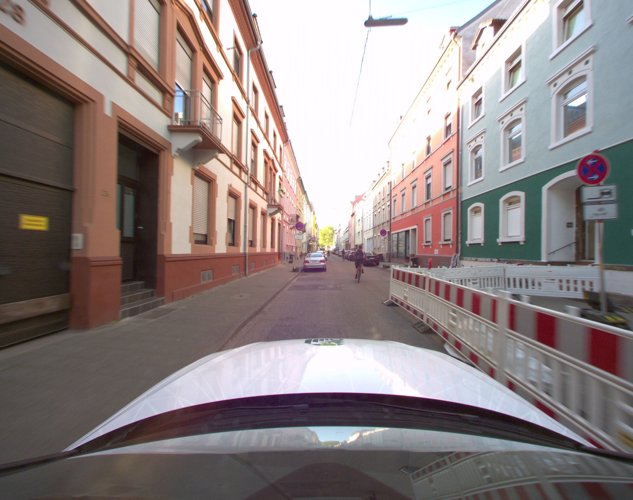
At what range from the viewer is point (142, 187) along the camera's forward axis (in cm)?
588

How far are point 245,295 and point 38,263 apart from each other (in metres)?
4.52

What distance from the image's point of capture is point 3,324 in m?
3.11

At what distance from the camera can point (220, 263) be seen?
8932 mm

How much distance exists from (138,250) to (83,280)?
1921 mm

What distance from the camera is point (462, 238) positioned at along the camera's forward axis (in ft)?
44.7

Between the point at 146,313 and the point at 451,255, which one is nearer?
the point at 146,313

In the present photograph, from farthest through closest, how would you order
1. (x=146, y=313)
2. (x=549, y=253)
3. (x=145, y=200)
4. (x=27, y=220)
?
(x=549, y=253), (x=145, y=200), (x=146, y=313), (x=27, y=220)

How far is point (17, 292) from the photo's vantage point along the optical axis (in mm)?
3263

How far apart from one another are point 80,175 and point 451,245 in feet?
53.3

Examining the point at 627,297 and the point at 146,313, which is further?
the point at 627,297

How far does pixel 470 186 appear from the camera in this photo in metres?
13.0

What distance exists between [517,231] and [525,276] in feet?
10.8

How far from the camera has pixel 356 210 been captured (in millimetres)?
58561

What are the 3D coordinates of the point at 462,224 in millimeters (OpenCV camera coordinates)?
(8155, -1377, 13681)

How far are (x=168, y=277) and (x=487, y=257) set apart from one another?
13.2 m

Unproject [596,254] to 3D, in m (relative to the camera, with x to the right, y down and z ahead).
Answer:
(8.06, 0.17, 6.93)

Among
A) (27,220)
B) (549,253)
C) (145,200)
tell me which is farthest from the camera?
(549,253)

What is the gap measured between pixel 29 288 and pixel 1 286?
375mm

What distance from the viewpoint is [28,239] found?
337 cm

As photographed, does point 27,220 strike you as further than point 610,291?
No

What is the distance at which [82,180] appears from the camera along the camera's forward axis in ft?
13.1

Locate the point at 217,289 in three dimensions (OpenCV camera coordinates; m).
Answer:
(-3.52, 1.38, 8.09)
